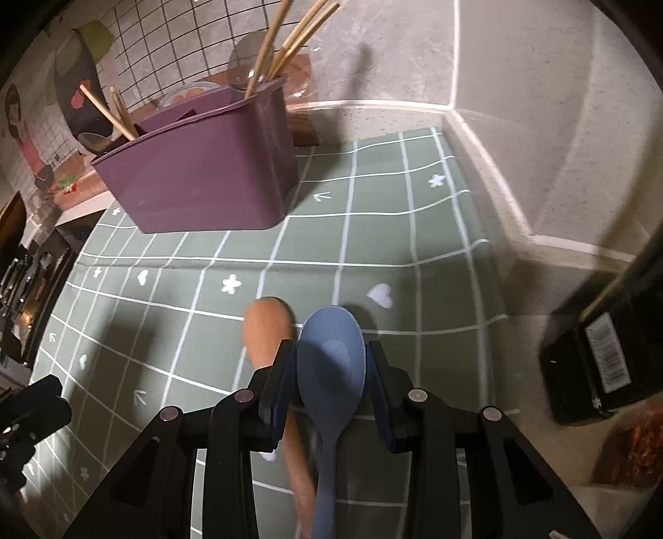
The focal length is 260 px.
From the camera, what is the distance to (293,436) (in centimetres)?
10.7

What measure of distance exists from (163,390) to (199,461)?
52 millimetres

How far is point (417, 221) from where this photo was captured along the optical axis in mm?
172

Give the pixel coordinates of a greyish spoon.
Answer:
(249,54)

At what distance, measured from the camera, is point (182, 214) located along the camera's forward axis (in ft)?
0.625

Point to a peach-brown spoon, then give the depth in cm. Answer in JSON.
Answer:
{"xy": [265, 328], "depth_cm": 13.8}

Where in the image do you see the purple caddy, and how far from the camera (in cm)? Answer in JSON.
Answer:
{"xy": [207, 166], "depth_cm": 14.6}

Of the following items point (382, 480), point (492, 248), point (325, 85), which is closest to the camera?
point (382, 480)

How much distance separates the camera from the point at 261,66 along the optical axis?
0.318 feet

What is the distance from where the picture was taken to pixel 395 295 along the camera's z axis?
148mm

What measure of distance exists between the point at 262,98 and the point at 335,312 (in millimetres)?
137

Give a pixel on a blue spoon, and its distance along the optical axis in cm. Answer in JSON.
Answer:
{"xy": [332, 357], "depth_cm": 11.7}

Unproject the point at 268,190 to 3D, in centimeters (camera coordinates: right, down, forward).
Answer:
(-4.5, -6.5, 17.1)

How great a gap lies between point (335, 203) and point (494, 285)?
0.137 metres

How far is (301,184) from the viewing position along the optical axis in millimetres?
227

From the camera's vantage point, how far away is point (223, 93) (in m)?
0.161

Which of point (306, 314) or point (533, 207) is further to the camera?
point (306, 314)

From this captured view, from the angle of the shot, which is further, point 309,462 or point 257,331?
point 257,331

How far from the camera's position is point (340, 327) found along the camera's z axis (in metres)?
0.120

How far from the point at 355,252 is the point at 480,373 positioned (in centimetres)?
10.9

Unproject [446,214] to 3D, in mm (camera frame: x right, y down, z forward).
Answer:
(79, -46, 157)
